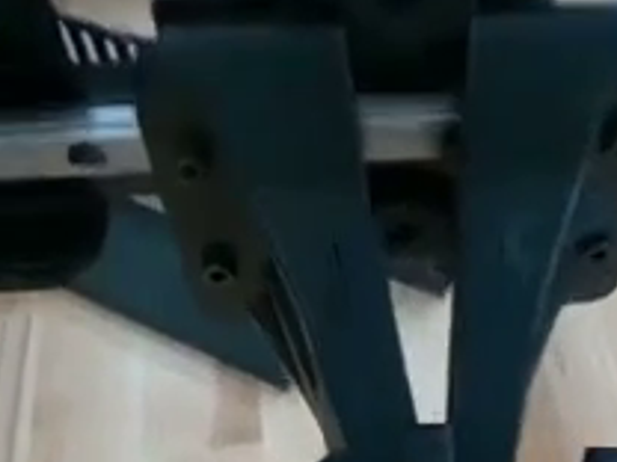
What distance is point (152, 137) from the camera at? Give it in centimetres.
13.7 centimetres
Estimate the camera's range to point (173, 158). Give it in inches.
5.5 inches
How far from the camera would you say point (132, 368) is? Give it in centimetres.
40.7 centimetres
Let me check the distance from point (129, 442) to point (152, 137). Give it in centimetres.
26.9 centimetres
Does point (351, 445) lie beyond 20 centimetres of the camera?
no
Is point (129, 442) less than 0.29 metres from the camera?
no
